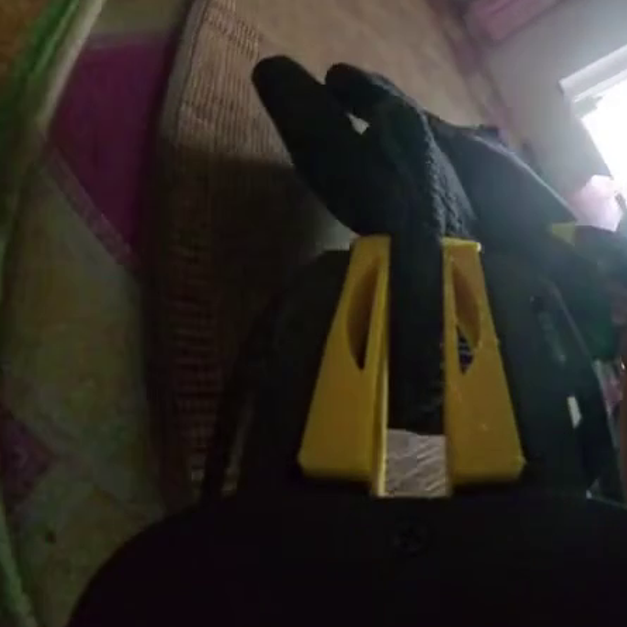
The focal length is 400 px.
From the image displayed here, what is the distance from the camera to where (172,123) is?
0.30m

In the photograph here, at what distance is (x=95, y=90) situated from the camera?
259mm

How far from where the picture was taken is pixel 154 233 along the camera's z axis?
272 mm

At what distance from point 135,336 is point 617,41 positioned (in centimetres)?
234.4

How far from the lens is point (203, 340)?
0.897ft

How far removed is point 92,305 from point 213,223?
4.41 inches

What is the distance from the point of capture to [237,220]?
321mm

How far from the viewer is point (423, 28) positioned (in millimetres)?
1061

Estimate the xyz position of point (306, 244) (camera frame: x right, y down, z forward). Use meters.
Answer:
(-0.007, -0.062, 0.365)

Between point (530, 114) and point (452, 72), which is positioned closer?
point (452, 72)

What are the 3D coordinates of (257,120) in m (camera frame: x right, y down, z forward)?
(-0.063, -0.184, 0.365)

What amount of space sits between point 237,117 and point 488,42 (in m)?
2.22

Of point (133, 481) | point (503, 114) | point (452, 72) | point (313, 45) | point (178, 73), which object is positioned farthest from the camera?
point (503, 114)

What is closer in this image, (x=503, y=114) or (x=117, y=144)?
(x=117, y=144)

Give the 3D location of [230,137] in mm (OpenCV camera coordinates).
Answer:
(-80, -152, 336)

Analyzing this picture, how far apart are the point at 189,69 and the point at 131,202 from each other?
0.475ft

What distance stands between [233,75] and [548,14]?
7.380ft

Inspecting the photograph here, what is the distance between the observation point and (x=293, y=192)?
0.38m

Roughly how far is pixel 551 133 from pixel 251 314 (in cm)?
202.2

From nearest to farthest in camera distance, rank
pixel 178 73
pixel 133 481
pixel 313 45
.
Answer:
pixel 133 481, pixel 178 73, pixel 313 45

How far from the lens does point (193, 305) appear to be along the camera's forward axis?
0.28m

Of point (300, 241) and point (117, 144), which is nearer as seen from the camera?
point (117, 144)

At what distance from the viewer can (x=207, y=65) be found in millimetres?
330
